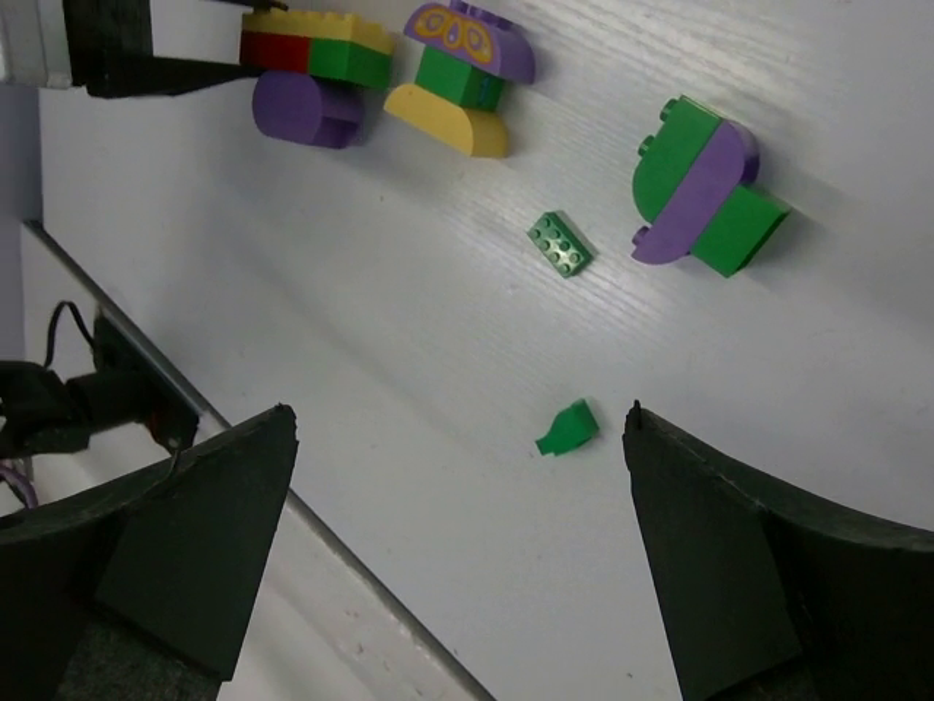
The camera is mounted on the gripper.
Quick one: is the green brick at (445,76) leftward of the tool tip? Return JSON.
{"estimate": true}
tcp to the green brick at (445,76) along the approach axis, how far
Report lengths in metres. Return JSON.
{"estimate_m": 0.199}
